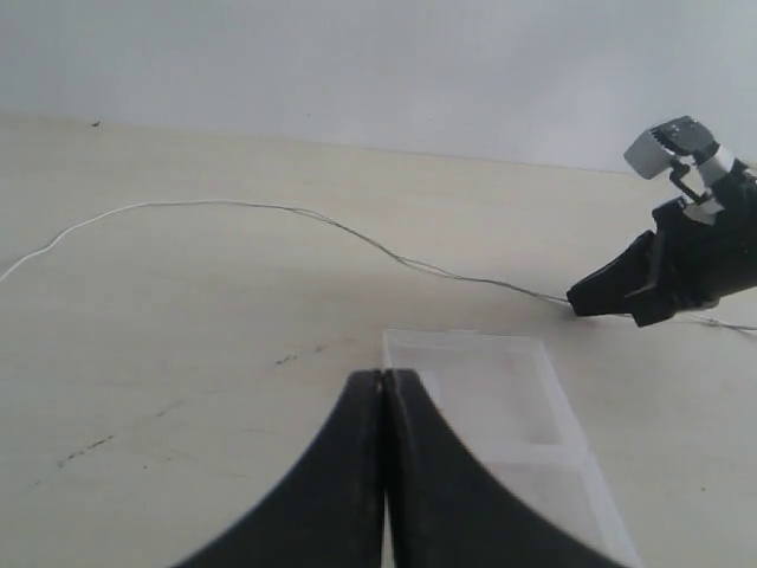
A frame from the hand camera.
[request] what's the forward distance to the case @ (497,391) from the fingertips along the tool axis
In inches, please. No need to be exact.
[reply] Close to 9 in.
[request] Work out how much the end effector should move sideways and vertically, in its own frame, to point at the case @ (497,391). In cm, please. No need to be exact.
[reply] It's 8 cm to the right and 14 cm down in the gripper's frame.
